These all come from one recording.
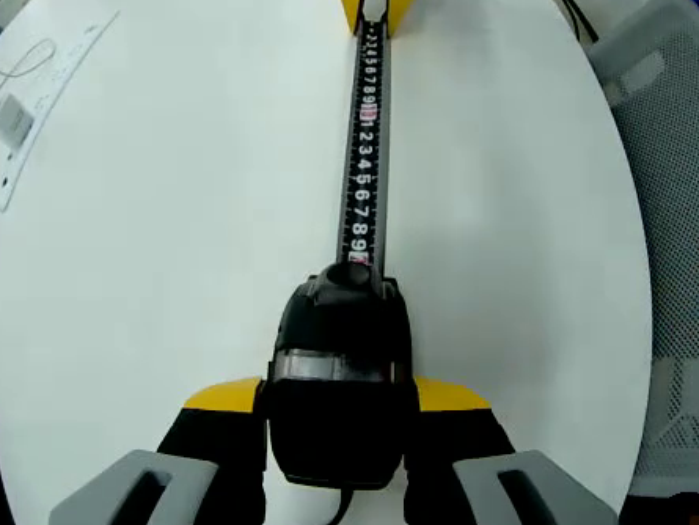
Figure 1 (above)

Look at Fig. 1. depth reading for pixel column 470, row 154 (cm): 21.1
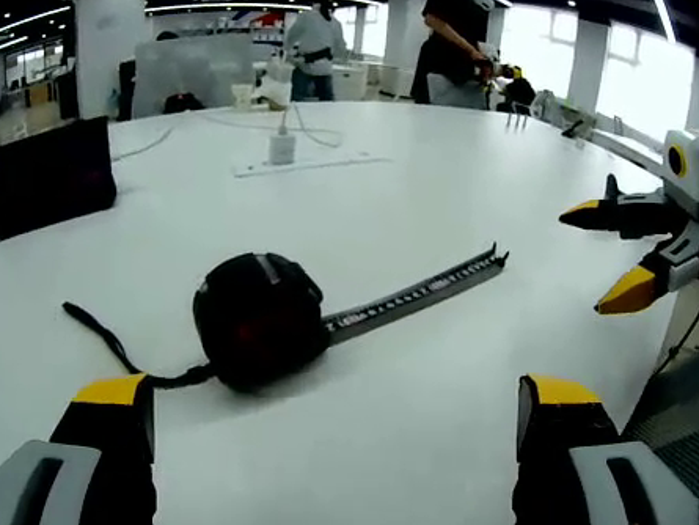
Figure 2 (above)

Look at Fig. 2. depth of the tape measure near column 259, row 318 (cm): 19.0
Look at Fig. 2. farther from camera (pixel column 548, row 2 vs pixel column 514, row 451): pixel column 548, row 2
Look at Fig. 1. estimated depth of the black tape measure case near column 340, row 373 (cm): 8.8
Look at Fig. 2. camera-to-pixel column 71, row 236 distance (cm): 33.5
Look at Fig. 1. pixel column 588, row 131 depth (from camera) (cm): 22.1
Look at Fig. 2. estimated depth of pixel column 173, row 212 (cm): 41.1
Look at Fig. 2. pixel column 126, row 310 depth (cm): 26.5
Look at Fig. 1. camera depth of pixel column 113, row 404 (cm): 16.5
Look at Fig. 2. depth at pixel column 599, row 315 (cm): 31.5
